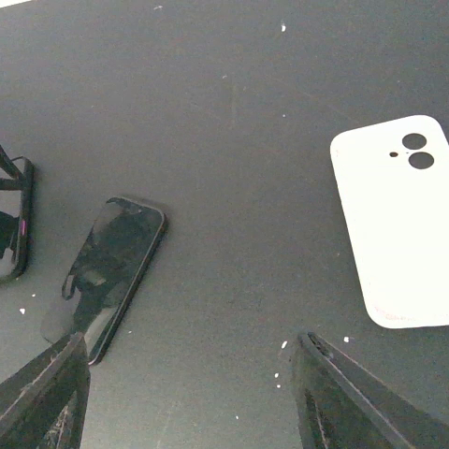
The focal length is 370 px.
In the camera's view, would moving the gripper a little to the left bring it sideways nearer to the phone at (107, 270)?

Yes

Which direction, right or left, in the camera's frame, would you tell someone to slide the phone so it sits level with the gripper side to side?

Right

